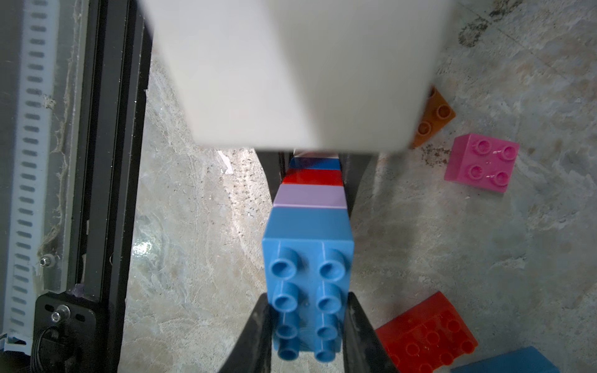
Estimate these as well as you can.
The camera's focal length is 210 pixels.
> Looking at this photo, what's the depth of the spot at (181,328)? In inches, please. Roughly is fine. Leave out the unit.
8
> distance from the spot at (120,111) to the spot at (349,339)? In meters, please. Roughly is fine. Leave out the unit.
0.25
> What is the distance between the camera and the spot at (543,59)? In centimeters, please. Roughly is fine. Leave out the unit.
14
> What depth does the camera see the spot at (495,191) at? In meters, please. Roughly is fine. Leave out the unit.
0.15
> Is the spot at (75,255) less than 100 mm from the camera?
No
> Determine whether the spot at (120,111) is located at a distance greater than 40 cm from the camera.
No
